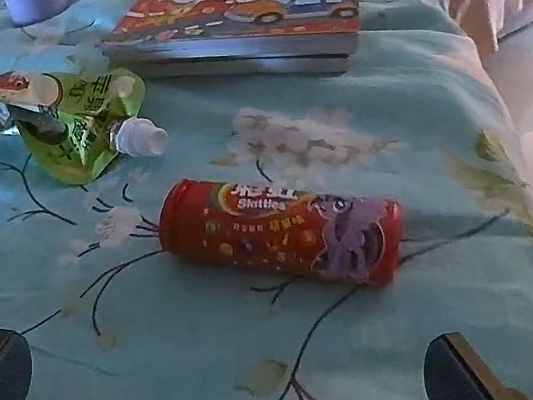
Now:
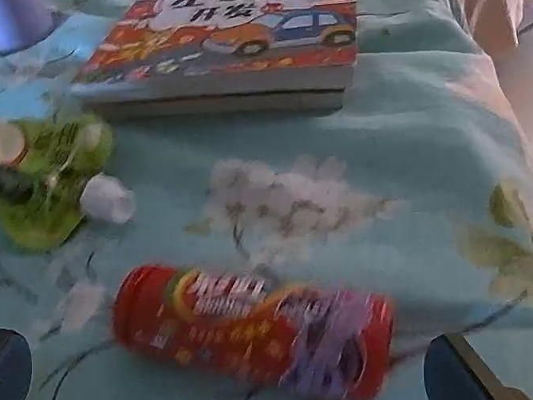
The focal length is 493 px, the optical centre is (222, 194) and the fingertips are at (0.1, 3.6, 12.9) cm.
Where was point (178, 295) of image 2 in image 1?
[221, 197]
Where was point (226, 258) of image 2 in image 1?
[252, 182]
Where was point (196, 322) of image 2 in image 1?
[239, 217]
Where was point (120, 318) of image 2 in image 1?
[166, 221]
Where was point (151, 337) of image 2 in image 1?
[196, 234]
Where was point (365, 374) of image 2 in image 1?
[384, 255]
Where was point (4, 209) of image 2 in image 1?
[40, 147]
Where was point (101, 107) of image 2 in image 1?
[130, 64]
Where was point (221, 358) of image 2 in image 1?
[261, 247]
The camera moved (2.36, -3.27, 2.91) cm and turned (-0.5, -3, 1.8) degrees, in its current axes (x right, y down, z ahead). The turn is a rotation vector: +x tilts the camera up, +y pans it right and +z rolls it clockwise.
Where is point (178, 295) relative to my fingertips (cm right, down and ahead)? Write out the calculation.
Same point in image 1: (221, 197)
Lens distortion: small
With the camera's turn undone = (221, 197) rotated by (0.5, 3, -1.8) degrees = (247, 192)
Shift in y = 192 − 295 = -103 px
Pixels from centre = 192 − 194 = -2 px
Depth = (focal length × move down − pixels from centre × move ahead) ÷ shift = (493 × (-3.27) − (-2) × 2.91) ÷ (-103) = (-1612.11 − (-5.82)) ÷ (-103) = -1606.29 ÷ (-103) = 15.6 cm
Right of the camera = (x − centre x) × depth ÷ focal length = (178 − 222) × 15.6 ÷ 493 = -1.4 cm
Down from the camera = (y − centre y) × depth ÷ focal length = (295 − 194) × 15.6 ÷ 493 = 3.2 cm
From the fingertips = (right, down, depth) − fingertips = (-1.4, 3.2, 15.6) − (0.1, 3.6, 12.9) = (-1.5, -0.4, 2.7) cm
Between the fingers? no
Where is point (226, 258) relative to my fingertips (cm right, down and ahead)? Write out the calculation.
Same point in image 1: (252, 182)
Lens distortion: small
With the camera's turn undone = (252, 182) rotated by (0.5, 3, -1.8) degrees = (278, 176)
Shift in y = 176 − 258 = -82 px
Pixels from centre = 176 − 194 = -18 px
Depth = (focal length × move down − pixels from centre × move ahead) ÷ shift = (493 × (-3.27) − (-18) × 2.91) ÷ (-82) = (-1612.11 − (-52.38)) ÷ (-82) = -1559.73 ÷ (-82) = 19.0 cm
Right of the camera = (x − centre x) × depth ÷ focal length = (226 − 222) × 19.0 ÷ 493 = 0.2 cm
Down from the camera = (y − centre y) × depth ÷ focal length = (258 − 194) × 19.0 ÷ 493 = 2.5 cm
From the fingertips = (right, down, depth) − fingertips = (0.2, 2.5, 19.0) − (0.1, 3.6, 12.9) = (0.1, -1.1, 6.1) cm
Between the fingers? no
